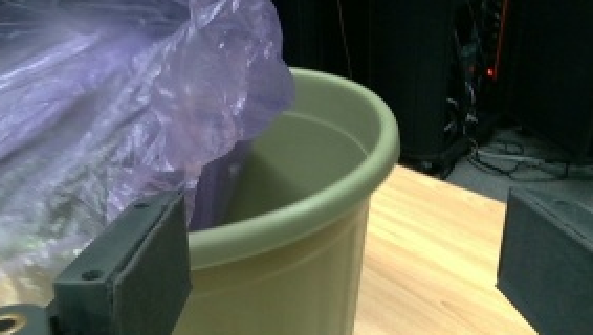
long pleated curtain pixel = long pleated curtain not visible
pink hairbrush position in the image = pink hairbrush not found
pixel of the bin = (300, 243)
